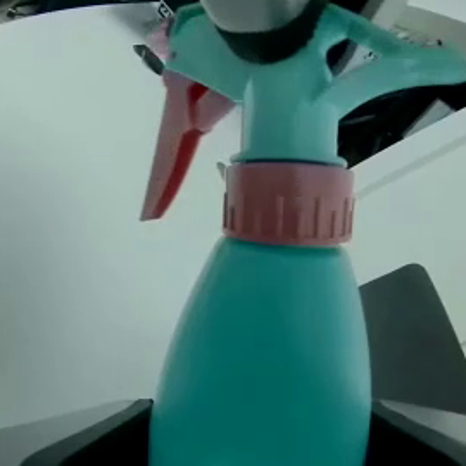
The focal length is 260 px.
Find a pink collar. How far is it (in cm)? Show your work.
Location: (290, 201)
Opposite edges: (286, 246), (290, 163)
Span in pixels = √((290 - 286)² + (246 - 163)²) = 83 px
Actual span ≈ 2.3 cm
Distance = focal length · actual span / span in pixels = 260 · 2.3 / 83 = 7.2 cm
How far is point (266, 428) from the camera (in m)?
0.063
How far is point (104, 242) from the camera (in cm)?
23.9
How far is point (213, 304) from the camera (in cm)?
7.4
